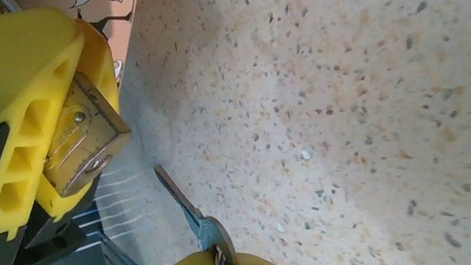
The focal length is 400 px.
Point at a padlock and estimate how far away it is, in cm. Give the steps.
Pixel: (85, 147)
Endpoints: (66, 196), (105, 97)
Size in the image = sqrt((105 - 66)^2 + (196 - 97)^2) = 106 px
Physical size ≈ 3.2 cm
Depth = focal length * physical size / size in the image = 400 * 3.2 / 106 = 12.1 cm
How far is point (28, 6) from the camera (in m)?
0.15
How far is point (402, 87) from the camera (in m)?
0.10
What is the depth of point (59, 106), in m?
0.12
